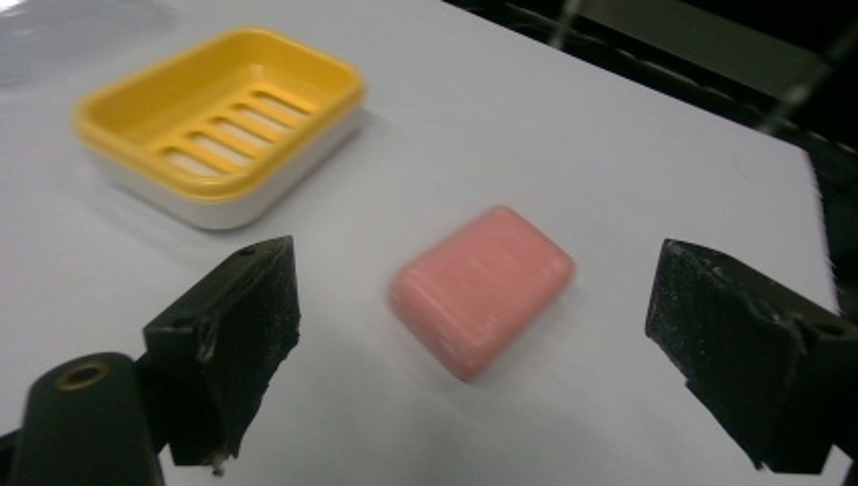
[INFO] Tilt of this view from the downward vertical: 41°
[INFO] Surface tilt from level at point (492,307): 2°
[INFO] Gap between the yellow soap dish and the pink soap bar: 2.9 inches
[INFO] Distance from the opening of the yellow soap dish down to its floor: 1.0 inches
